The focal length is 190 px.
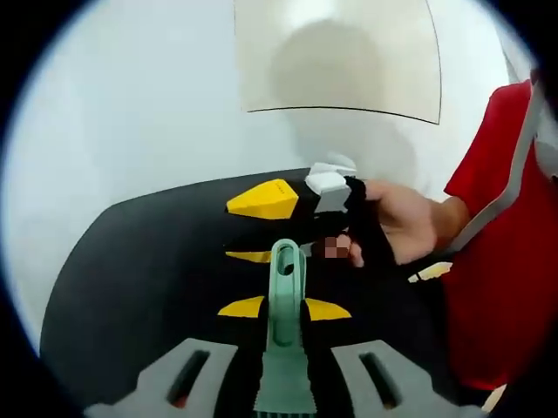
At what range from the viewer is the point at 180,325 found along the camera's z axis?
0.15 metres

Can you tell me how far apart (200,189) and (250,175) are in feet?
0.42

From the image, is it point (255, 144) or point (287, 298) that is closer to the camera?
point (287, 298)

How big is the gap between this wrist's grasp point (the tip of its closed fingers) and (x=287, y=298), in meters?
0.01

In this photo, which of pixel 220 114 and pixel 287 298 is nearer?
pixel 287 298

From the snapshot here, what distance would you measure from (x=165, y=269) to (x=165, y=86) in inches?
15.38

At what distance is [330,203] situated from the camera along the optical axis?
0.16 m

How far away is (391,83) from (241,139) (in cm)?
42.6

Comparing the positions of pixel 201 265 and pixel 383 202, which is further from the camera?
pixel 201 265

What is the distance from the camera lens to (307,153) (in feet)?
1.43

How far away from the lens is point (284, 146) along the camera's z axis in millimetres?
417

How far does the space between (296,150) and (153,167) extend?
1.252 ft

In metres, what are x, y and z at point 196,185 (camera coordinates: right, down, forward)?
(-0.225, -0.074, 0.424)

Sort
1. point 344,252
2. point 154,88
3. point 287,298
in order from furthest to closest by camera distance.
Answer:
point 154,88 > point 344,252 > point 287,298

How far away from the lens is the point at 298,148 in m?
0.42

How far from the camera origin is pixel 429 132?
1.393 ft

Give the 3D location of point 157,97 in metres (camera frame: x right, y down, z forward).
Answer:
(-0.300, -0.273, 0.287)

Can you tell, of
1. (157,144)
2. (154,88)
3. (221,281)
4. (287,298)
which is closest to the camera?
(287,298)

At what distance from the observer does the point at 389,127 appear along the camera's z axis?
1.350ft

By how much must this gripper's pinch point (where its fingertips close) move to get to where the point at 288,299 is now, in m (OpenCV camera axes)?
(0.004, 0.006, -0.011)

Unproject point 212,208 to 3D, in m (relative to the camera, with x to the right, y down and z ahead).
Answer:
(-0.138, -0.011, 0.328)

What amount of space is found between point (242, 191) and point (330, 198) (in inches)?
9.95

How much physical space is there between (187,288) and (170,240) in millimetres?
111

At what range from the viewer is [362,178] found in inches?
19.26

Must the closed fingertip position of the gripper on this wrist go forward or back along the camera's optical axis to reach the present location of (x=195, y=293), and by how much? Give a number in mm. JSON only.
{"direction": "forward", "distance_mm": 57}

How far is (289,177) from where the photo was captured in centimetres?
41.3

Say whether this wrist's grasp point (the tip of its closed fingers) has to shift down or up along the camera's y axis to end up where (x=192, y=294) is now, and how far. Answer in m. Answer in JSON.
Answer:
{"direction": "down", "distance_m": 0.043}
